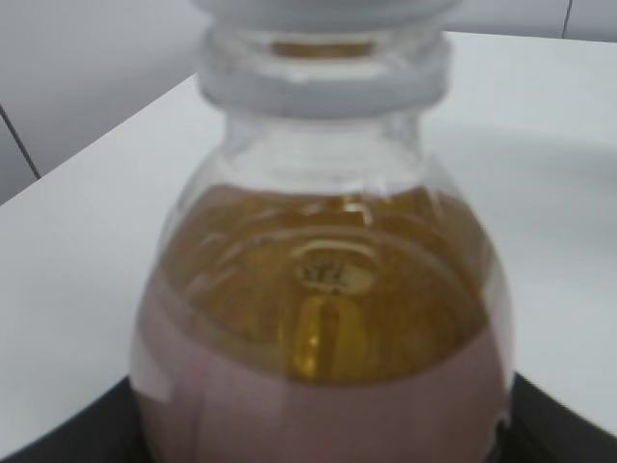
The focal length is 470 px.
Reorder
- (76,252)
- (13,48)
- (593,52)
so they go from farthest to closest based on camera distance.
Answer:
(593,52)
(13,48)
(76,252)

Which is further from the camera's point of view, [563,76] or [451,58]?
[451,58]

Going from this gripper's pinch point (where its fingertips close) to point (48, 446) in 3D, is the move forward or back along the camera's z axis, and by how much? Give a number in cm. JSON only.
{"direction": "back", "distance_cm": 5.0}

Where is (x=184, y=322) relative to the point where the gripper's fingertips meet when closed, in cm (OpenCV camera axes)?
(-7.6, 2.8, 16.1)

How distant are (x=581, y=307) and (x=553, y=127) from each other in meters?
0.197

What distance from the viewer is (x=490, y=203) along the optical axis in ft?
1.113

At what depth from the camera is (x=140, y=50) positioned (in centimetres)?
55.6

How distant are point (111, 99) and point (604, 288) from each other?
1.653 ft

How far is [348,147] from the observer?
1.383ft

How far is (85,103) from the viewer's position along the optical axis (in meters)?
0.514

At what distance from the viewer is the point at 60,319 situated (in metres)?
0.296

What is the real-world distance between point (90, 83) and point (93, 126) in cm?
4.6

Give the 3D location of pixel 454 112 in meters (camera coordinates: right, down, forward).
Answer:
(0.136, -0.095, 0.443)

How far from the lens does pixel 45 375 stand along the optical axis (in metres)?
0.266

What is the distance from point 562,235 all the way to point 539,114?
0.160 meters

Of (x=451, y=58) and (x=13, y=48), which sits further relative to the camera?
(x=451, y=58)

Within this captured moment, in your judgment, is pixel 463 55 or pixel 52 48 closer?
pixel 52 48

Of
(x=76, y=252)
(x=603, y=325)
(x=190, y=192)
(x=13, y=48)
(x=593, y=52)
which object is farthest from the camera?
(x=593, y=52)

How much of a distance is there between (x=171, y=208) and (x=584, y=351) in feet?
0.950

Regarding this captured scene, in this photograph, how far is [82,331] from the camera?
0.943 ft

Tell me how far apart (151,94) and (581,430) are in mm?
592

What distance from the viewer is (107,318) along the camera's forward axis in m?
0.293

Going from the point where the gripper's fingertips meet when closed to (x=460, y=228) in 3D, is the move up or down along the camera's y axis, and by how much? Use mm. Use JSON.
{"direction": "up", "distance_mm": 26}

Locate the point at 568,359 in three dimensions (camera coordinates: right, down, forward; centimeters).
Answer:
(13.1, 7.3, 24.2)

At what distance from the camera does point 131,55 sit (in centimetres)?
54.8

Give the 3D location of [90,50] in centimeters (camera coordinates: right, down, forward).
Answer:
(-23.0, -17.3, 50.4)

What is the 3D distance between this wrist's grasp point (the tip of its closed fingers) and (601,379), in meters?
0.184
